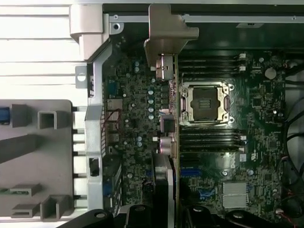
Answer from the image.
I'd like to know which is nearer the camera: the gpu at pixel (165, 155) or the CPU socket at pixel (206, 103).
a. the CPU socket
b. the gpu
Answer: b.
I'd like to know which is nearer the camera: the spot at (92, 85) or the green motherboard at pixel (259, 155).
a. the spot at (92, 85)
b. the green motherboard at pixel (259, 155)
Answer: a.
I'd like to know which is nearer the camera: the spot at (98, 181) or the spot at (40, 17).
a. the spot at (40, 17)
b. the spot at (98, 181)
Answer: b.
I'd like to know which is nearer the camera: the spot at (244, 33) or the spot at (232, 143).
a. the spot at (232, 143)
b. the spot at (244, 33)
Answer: b.
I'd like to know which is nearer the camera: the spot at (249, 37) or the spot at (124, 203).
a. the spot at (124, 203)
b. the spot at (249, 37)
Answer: b.
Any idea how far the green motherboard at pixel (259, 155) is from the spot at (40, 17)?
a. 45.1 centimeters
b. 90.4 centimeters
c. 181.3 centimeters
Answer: a.
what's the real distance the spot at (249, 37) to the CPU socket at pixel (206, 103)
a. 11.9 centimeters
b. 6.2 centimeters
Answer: a.
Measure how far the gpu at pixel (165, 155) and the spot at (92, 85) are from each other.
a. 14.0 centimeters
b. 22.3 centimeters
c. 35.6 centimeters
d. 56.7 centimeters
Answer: a.
